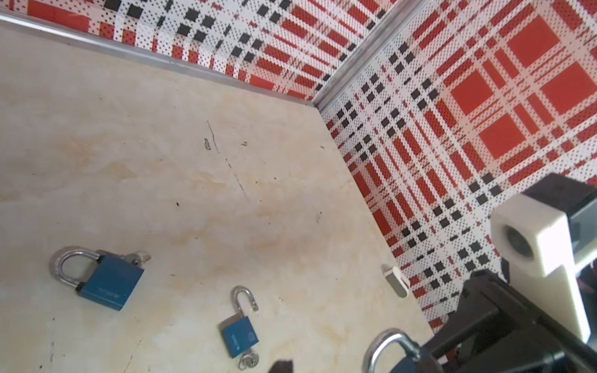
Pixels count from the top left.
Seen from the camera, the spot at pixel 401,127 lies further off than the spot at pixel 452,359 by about 59.0 cm.
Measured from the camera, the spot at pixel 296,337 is 45.3 cm away.
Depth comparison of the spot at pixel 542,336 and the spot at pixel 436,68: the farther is the spot at pixel 436,68.
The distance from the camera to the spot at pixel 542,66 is 55.7 cm.
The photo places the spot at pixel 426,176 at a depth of 72.8 cm.
